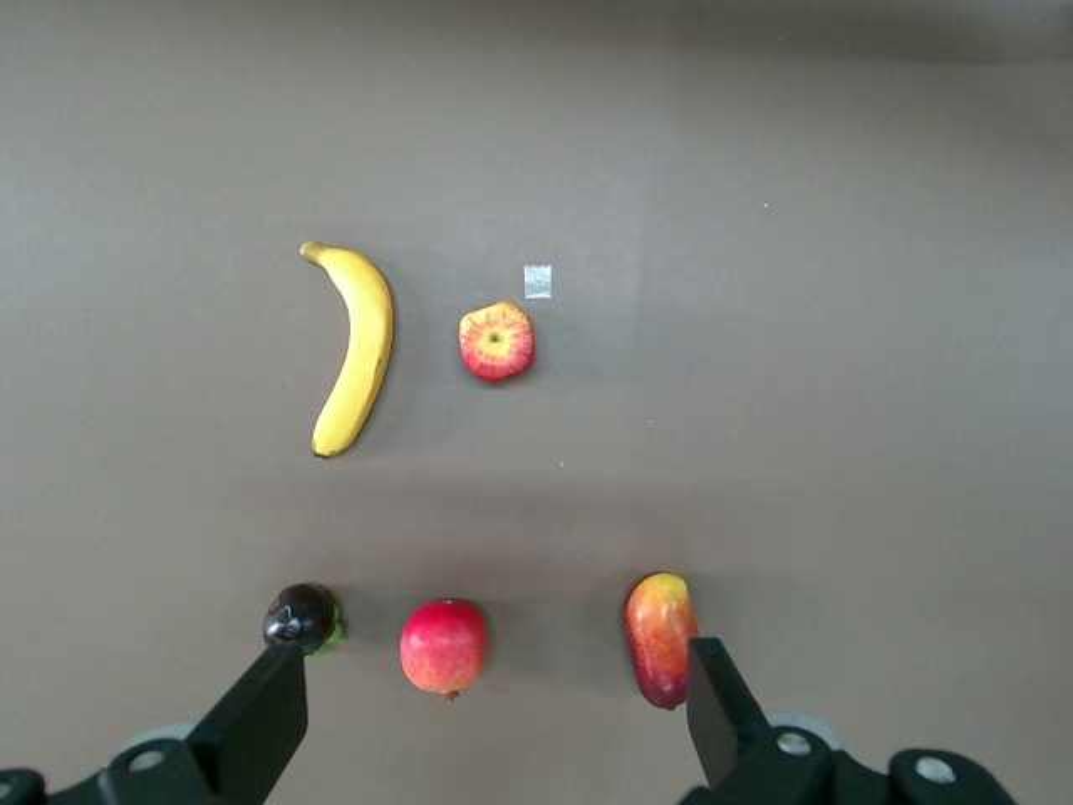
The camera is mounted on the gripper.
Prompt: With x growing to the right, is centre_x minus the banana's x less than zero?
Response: No

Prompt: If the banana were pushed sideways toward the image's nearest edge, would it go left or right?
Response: Left

